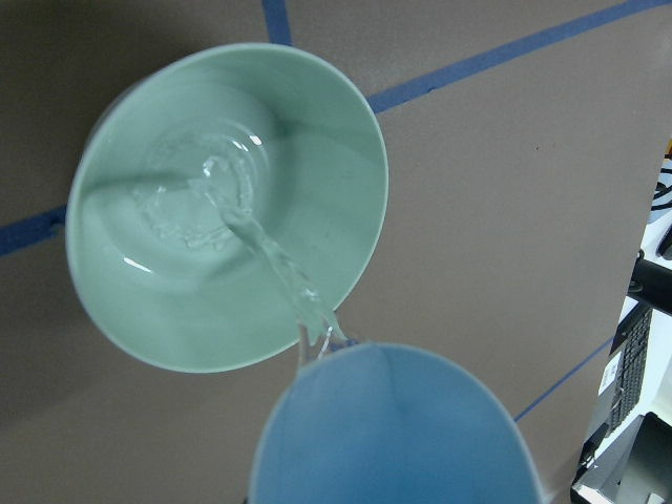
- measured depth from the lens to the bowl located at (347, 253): 0.212 metres
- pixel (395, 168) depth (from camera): 0.257 metres
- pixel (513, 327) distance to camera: 0.424 metres
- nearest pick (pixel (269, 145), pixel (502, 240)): pixel (269, 145)
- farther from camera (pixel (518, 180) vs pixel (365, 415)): pixel (518, 180)
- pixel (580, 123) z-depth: 0.349 metres
